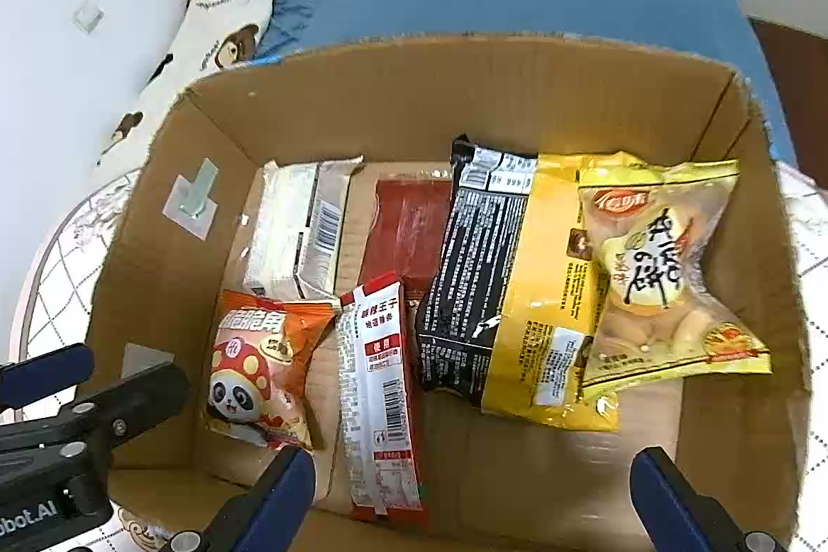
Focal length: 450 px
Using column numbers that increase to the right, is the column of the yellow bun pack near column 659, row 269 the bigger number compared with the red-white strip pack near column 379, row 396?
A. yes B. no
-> A. yes
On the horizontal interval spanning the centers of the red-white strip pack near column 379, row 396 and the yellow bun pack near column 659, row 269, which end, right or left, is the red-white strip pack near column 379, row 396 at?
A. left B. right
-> A. left
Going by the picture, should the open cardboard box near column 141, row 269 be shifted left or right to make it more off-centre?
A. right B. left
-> B. left
